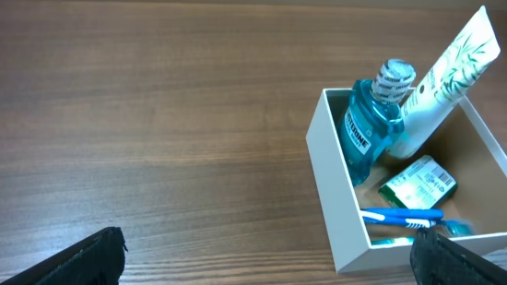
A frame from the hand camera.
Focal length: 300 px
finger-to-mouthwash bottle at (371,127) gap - 23.8 centimetres
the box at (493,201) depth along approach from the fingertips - 19.8 centimetres
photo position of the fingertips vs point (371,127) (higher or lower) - lower
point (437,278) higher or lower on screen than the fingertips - lower
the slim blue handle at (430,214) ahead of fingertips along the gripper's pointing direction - 19.4 centimetres
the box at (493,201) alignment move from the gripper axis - 25.3 centimetres to the right, 14.1 centimetres down
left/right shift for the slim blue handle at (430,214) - 18.2 centimetres to the right
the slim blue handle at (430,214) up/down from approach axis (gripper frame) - 15.6 centimetres down
